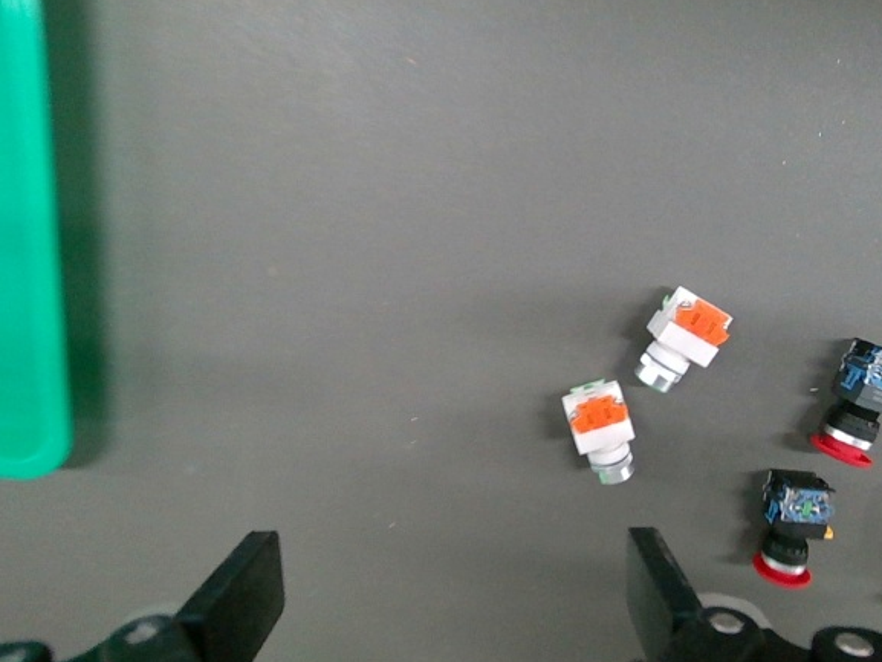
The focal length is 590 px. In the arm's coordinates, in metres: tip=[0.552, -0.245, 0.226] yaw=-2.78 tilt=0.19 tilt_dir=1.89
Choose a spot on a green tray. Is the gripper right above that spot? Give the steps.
Green tray: pixel (35, 413)
Going straight down, the gripper lands at: (480, 343)
Gap right in the image ≈ -0.303 m
Gap up in the image ≈ -0.045 m
Image right, in the arm's axes = (cos(yaw), sin(yaw)) = (cos(-2.78), sin(-2.78)) = (-0.935, -0.354)
Image up, in the arm's axes = (-sin(yaw), cos(yaw)) = (0.354, -0.935)
Move = gap right × image right + gap up × image up = -0.303 × (-0.935, -0.354) + (-0.045) × (0.354, -0.935) = (0.267, 0.149) m
Target = tip + move = (0.552, -0.245) + (0.267, 0.149) = (0.819, -0.096) m
Distance to move = √(0.267² + 0.149²) = 0.306 m
Lined up (within 0.02 m)? 0.306 ≥ 0.02, so no
